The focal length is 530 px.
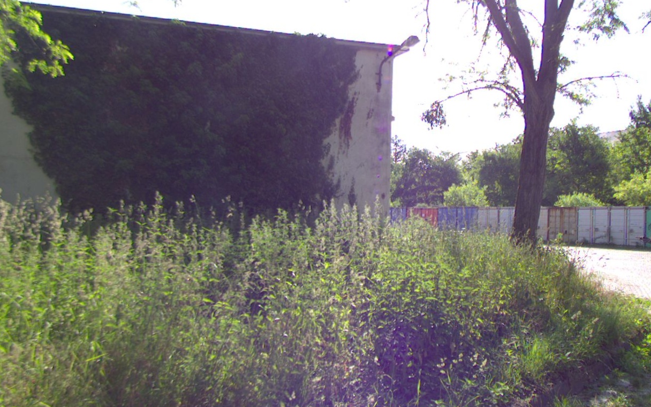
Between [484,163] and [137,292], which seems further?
[484,163]

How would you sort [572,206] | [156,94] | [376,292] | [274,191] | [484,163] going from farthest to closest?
[484,163] → [572,206] → [274,191] → [156,94] → [376,292]

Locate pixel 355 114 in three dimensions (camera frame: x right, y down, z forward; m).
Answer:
(0.78, -2.15, 13.40)

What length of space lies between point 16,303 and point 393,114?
1196 cm

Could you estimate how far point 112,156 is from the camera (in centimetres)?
1080

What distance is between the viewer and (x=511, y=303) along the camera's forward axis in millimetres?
5890

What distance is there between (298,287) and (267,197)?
777cm

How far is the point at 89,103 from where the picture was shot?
10.5 metres

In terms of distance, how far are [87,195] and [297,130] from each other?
4554 mm

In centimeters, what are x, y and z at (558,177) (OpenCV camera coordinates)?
(2542, -271, 5607)

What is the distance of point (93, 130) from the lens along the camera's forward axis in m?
10.5

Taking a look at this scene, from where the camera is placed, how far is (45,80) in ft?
33.8

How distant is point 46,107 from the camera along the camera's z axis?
10174 millimetres

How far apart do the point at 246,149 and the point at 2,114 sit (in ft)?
14.4

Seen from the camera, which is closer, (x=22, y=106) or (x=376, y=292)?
(x=376, y=292)

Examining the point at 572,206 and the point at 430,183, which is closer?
the point at 572,206

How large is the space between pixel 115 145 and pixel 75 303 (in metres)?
7.81

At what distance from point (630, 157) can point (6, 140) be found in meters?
52.6

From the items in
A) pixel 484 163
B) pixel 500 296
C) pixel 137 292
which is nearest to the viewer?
pixel 137 292

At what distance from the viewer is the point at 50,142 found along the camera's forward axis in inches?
406

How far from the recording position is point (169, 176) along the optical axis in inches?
439

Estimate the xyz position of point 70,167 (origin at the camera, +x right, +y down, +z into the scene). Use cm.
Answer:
(-478, -65, 1050)

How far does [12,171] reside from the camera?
10.1 metres
